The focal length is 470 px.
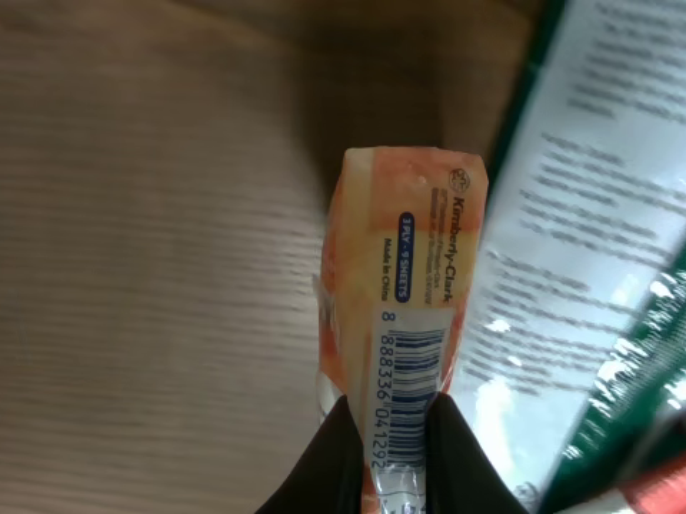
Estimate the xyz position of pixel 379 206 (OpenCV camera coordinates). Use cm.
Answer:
(0.6, -0.8, 7.2)

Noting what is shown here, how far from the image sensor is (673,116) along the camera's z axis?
10.2 centimetres

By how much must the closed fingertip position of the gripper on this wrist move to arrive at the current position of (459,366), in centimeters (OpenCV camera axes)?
(2.7, -0.1, 4.2)

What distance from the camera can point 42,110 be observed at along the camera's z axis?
13.7 cm

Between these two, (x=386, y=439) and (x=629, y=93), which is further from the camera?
(x=629, y=93)

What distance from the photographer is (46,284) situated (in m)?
0.157

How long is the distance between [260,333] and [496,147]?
0.092 metres

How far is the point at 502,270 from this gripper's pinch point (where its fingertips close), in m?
0.055

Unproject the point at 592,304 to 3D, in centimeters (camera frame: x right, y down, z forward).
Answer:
(6.8, 1.3, 12.1)

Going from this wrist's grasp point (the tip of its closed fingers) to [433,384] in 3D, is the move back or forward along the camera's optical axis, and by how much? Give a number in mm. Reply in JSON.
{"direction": "back", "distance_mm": 18}

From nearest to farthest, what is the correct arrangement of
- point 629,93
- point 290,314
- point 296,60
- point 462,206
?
1. point 462,206
2. point 629,93
3. point 296,60
4. point 290,314

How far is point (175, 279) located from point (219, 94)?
2.30 inches

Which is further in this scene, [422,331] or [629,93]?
[629,93]

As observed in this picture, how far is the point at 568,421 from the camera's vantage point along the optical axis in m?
0.134

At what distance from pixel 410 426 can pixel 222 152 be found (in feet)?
0.306

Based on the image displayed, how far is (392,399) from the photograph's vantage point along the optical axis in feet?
0.250

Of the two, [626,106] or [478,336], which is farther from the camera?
[478,336]

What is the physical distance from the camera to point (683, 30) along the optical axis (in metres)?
0.096

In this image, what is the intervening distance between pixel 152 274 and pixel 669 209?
0.148 meters

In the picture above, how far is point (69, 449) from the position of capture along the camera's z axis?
0.181m

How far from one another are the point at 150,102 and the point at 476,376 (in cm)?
12.1

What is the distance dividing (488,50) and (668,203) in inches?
2.34

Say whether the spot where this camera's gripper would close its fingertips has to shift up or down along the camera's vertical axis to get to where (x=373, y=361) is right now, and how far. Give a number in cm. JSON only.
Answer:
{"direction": "up", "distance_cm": 1.7}

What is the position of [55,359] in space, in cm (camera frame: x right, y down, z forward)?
(-9.8, 3.5, 16.7)

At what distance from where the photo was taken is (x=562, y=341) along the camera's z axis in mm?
126

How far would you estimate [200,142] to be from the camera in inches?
5.28

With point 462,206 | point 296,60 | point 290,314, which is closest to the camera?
point 462,206
